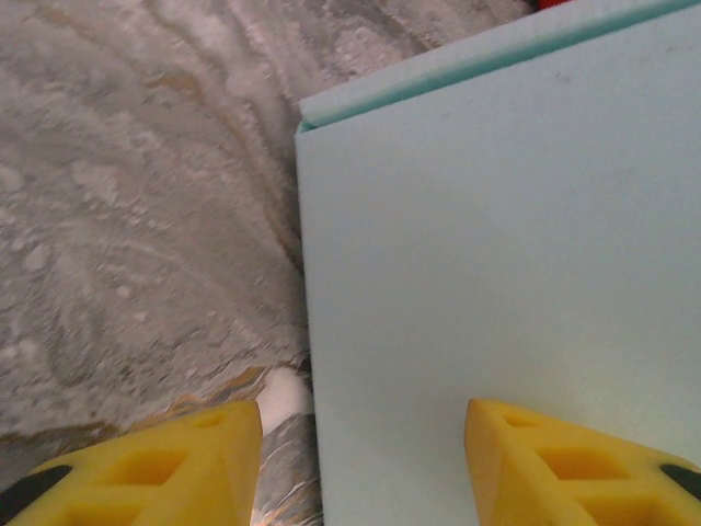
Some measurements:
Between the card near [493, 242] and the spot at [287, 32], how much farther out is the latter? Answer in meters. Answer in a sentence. The gap is 0.040m.
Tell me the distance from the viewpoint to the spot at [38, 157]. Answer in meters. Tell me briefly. 0.090m, roughly.
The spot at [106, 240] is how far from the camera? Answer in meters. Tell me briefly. 0.098m, roughly.
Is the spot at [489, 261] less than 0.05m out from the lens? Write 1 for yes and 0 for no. 0
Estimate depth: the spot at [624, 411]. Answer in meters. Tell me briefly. Estimated at 0.079m.
